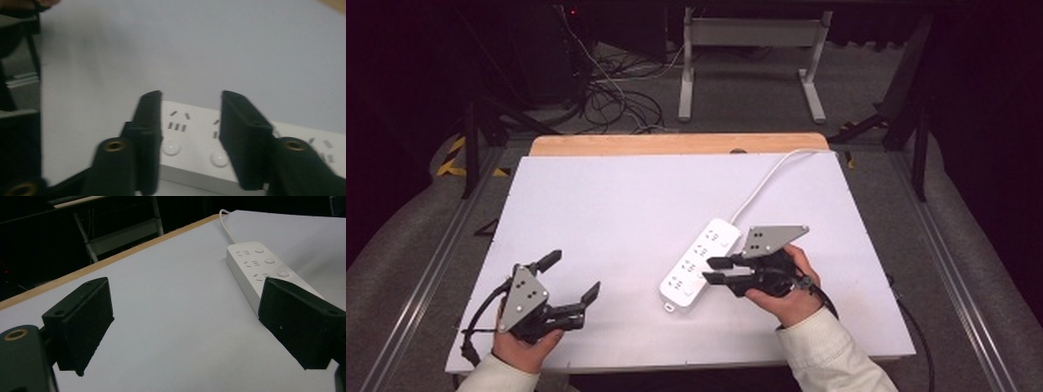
Query: Distance, the power strip at (181, 118) to the spot at pixel (52, 135)? Give it in inches. No need to be exact. Number only.
Result: 6
Query: Tell me the distance from the viewpoint to the power strip at (181, 118). Give it in inches. No need to be exact. Number only.
Result: 9
Query: From the camera, how far is the spot at pixel (323, 110)? Give it in inches. No need to be exact. Number only.
Result: 10
Query: How far off is the spot at pixel (246, 26) from the spot at pixel (202, 56)? Give it in inches. No need to be exact. Number only.
Result: 5
Query: Looking at this photo, is the spot at pixel (246, 26) or the spot at pixel (342, 66) farther from where the picture was taken?
Result: spot at pixel (246, 26)
Query: Is the spot at pixel (75, 98) at a shallower depth than the spot at pixel (202, 56)?
Result: Yep
Query: Which is the more faraway one, the spot at pixel (52, 135) or the spot at pixel (282, 60)?
Result: spot at pixel (282, 60)
